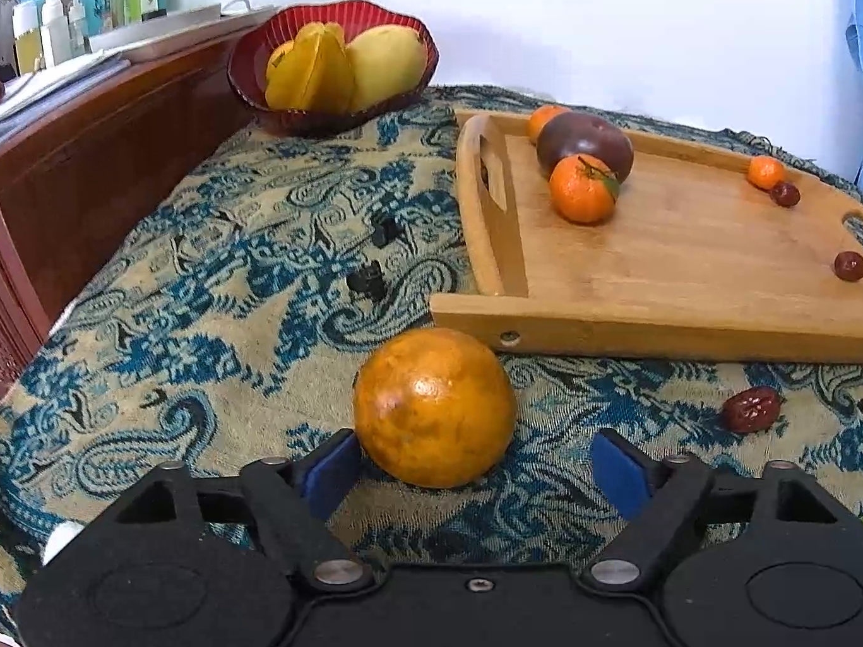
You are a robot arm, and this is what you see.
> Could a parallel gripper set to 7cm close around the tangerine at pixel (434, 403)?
Yes.
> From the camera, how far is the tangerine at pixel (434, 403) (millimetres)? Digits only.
133
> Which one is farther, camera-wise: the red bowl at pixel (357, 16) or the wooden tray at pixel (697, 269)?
red bowl
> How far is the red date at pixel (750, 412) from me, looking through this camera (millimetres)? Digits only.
173
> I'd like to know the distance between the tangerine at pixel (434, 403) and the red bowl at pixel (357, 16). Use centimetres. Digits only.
52
